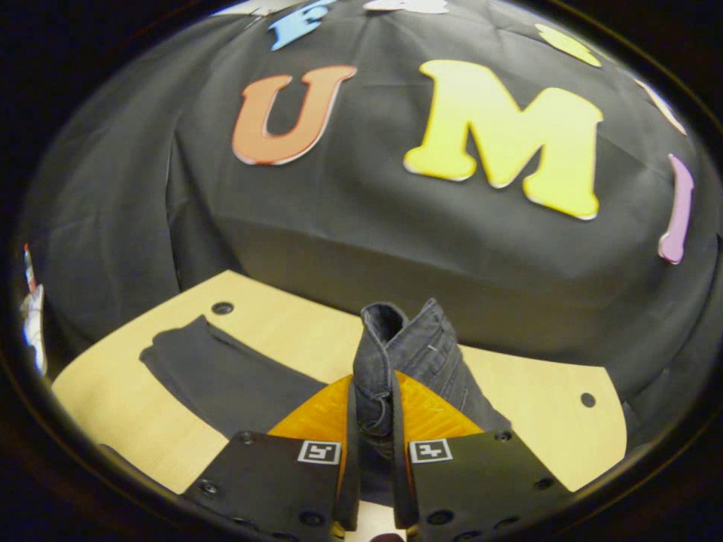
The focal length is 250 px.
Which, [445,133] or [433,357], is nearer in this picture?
[433,357]

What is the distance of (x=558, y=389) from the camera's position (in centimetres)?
33.2

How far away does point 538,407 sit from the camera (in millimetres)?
300

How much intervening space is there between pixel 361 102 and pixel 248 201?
0.363 m

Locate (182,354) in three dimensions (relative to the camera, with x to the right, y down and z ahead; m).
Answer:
(-0.322, 0.166, 0.324)

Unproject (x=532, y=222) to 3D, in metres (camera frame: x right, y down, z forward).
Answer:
(0.294, -0.098, 0.341)

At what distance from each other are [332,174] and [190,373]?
1.581ft

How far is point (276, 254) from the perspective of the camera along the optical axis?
0.549m

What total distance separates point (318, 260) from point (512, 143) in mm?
463

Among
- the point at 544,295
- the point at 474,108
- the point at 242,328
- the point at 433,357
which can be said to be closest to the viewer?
the point at 433,357

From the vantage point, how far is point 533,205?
1.086ft

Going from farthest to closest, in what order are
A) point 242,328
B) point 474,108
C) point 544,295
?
point 242,328, point 544,295, point 474,108

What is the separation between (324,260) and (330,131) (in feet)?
0.998

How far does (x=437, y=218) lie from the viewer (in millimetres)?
396

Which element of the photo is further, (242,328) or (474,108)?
(242,328)

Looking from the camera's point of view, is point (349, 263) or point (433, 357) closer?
point (433, 357)

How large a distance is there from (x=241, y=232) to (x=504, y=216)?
1.929 feet

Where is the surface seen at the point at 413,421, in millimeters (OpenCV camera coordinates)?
(21, 72, 83)

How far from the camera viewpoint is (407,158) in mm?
379

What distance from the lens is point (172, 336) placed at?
358 mm

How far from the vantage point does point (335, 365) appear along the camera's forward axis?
401mm

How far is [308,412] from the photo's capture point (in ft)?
0.302

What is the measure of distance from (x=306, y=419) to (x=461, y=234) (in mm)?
393
